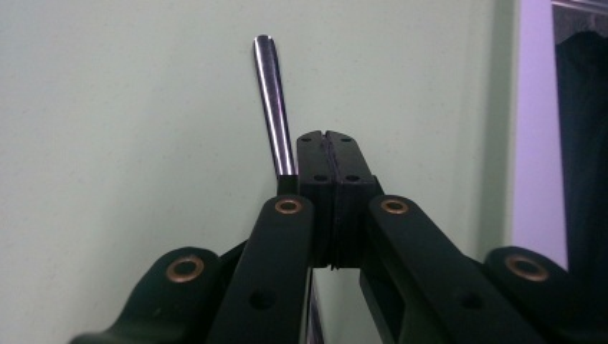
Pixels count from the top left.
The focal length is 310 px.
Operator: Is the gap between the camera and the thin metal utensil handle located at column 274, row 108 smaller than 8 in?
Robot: yes
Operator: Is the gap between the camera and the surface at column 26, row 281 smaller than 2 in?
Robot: no
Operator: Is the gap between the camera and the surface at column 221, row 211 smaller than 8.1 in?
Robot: yes
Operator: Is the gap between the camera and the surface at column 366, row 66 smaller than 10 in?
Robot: yes
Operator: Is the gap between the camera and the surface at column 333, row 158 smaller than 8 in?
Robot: yes
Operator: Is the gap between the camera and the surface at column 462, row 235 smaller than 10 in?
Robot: yes
